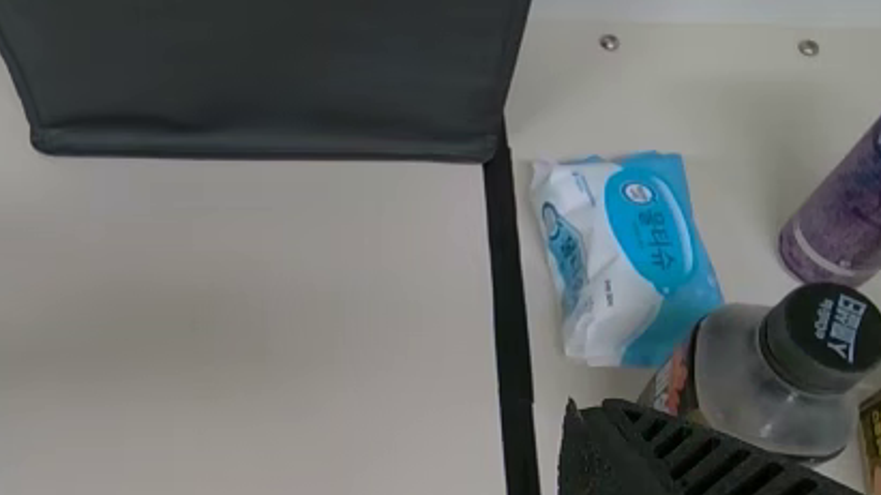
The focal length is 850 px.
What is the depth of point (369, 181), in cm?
53.3
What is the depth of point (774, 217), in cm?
53.1
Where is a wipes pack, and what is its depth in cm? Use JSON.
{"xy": [633, 271], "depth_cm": 44.9}
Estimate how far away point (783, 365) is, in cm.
32.2
